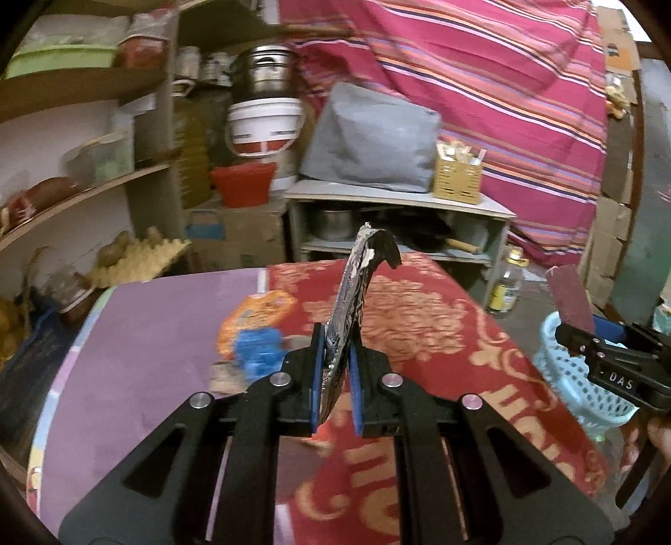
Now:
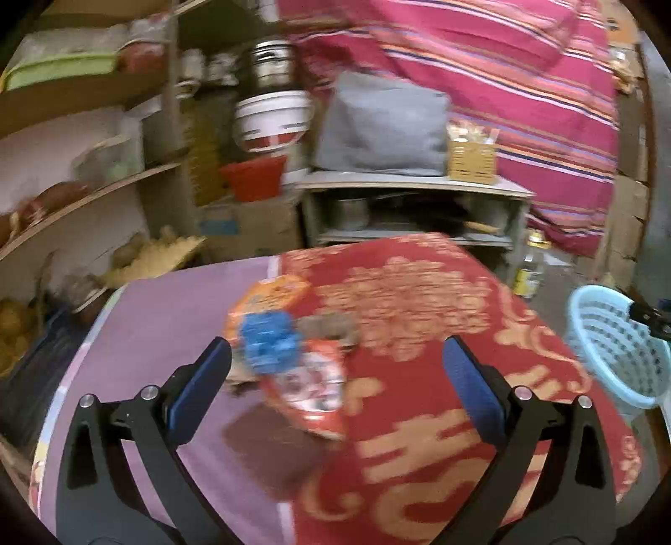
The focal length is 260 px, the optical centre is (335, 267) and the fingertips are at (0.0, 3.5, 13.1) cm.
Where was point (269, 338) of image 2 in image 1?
[267, 359]
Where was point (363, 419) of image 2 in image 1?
[348, 430]
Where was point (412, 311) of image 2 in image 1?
[394, 331]
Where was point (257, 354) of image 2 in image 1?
[255, 373]
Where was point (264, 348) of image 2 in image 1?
[263, 368]
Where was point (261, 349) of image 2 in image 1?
[259, 368]
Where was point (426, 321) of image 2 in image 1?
[406, 340]
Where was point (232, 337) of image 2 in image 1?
[224, 350]
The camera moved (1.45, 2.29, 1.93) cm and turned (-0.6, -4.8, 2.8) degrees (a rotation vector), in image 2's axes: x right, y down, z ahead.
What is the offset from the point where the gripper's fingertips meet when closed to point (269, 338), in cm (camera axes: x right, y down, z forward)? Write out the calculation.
Same point in image 1: (267, 359)
Lens distortion: small
Without the rotation = (267, 359) rotated by (0.6, 4.8, -2.8) degrees = (294, 357)
Parallax in x = 294 - 269 = 25 px
Pixels from centre = 294 - 335 = -41 px
Depth = (focal length * move right - pixels from centre * move ahead) / parallax = (260 * 1.45 - (-41) * 1.93) / 25 = (377 - (-79.13)) / 25 = 456.13 / 25 = 18.2 cm
Right of the camera: about -4.9 cm
Down from the camera: about 5.3 cm
From the fingertips = (right, down, depth) - fingertips = (-4.9, 5.3, 18.2) - (0.0, 3.5, 13.1) = (-4.9, 1.8, 5.1) cm
If I closed now, would that point be between the fingertips? no
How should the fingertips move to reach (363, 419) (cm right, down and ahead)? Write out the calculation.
Same point in image 1: (348, 430)
Lens distortion: large, but it has little effect on this depth
Without the rotation = (348, 430) rotated by (0.6, 4.8, -2.8) degrees = (378, 426)
Parallax in x = 378 - 363 = 15 px
Pixels from centre = 378 - 335 = 43 px
Depth = (focal length * move right - pixels from centre * move ahead) / parallax = (260 * 1.45 - 43 * 1.93) / 15 = (377 - 82.99) / 15 = 294.01 / 15 = 19.6 cm
Right of the camera: about 2.4 cm
Down from the camera: about 13.2 cm
From the fingertips = (right, down, depth) - fingertips = (2.4, 13.2, 19.6) - (0.0, 3.5, 13.1) = (2.4, 9.7, 6.5) cm
If I closed now, would that point be between the fingertips? no
